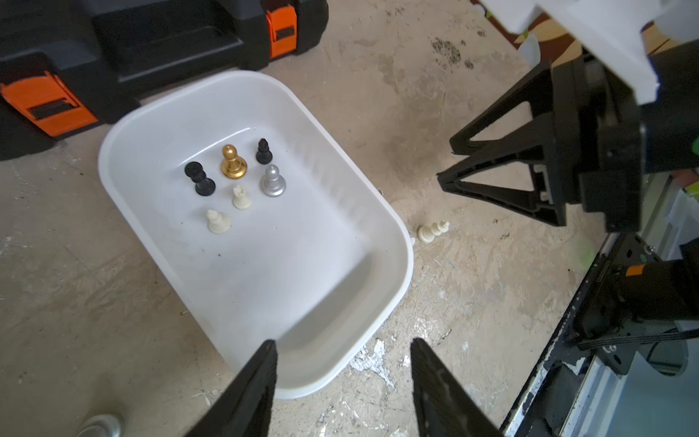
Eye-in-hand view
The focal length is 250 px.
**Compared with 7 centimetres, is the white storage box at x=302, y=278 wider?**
Yes.

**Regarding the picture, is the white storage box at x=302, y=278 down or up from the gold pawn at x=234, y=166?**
Down.

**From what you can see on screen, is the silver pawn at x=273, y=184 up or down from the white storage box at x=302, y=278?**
Up.

